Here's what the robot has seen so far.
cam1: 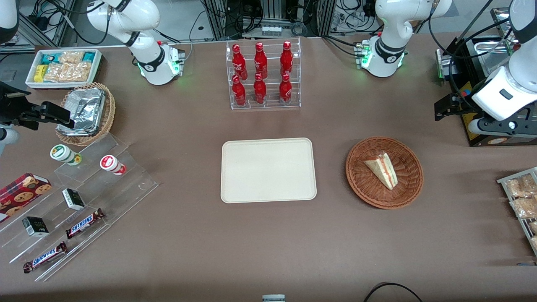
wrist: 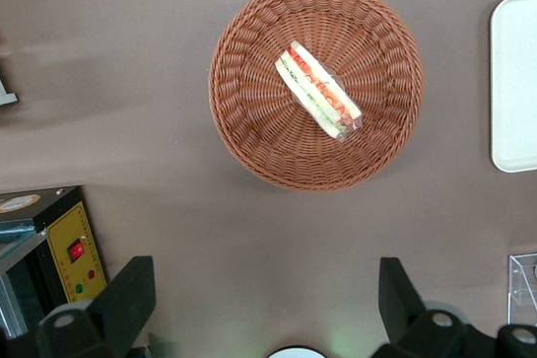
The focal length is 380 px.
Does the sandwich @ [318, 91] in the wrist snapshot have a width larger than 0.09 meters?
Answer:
no
